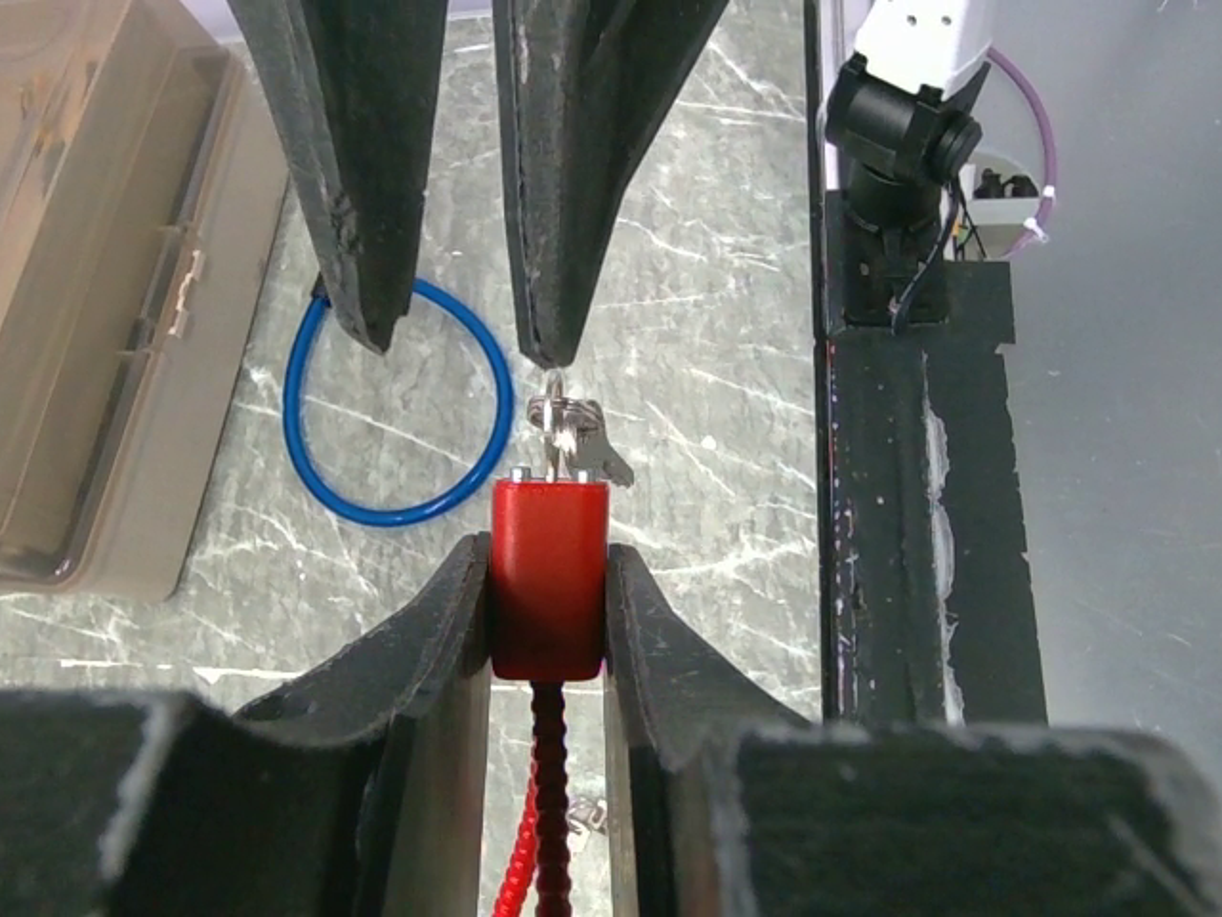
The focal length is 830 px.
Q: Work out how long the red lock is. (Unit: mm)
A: I'd guess 30 mm.
